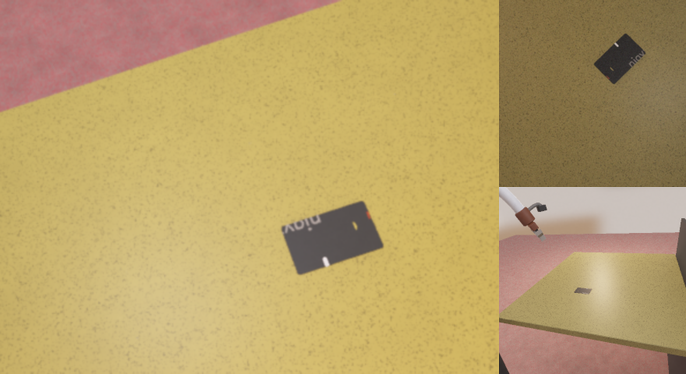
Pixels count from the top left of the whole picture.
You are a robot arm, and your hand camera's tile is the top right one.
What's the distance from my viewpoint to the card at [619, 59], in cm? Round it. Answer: 41 centimetres.
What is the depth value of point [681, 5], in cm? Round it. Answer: 43 centimetres.
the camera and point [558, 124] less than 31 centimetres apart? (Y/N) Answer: N.
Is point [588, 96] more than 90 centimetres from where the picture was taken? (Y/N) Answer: N.
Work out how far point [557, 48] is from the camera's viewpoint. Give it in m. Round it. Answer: 0.41 metres.
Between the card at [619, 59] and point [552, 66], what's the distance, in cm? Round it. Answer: 13 centimetres.
